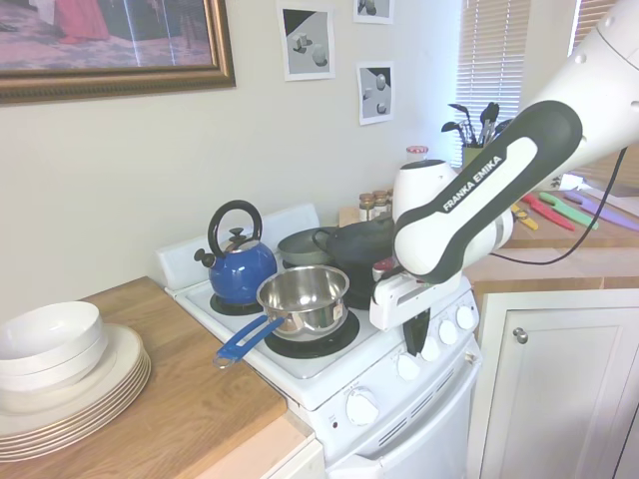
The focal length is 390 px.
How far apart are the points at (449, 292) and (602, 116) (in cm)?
40.9
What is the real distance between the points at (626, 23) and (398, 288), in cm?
40.3
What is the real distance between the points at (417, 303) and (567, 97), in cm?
38.1
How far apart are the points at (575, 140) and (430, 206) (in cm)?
15.4
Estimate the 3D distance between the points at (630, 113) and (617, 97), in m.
0.018
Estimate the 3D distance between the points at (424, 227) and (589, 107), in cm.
19.2
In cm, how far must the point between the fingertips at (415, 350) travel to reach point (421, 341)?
2.7
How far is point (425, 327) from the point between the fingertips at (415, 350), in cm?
5.3
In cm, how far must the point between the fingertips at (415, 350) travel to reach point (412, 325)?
7.2
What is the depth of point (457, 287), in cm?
70.9
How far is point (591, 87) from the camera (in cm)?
34.5
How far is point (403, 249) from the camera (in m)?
0.487
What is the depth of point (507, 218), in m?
0.517
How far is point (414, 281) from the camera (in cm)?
62.6
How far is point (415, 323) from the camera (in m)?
0.673
